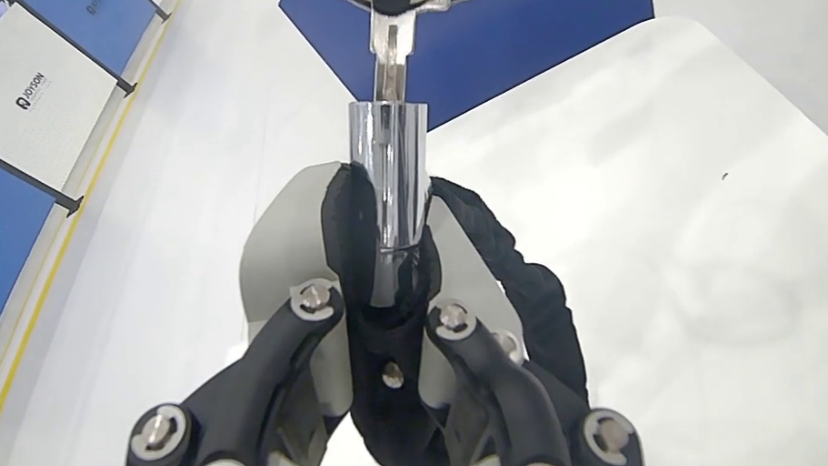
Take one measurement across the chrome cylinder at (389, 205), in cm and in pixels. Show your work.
True span ≈ 5.0 cm
Edge pixels: (387, 101), (392, 303)
Span in the image = sqrt((392 - 387)^2 + (303 - 101)^2) = 202 px
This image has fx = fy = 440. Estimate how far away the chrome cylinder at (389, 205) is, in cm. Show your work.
Depth = focal length * true span / span in the image = 440 * 5.0 / 202 = 10.9 cm
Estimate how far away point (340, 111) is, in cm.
184.5
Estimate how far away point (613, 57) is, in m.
0.483
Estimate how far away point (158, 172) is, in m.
2.592
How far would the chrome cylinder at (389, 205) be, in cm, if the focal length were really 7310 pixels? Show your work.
Depth = focal length * true span / span in the image = 7310 * 5.0 / 202 = 180.9 cm
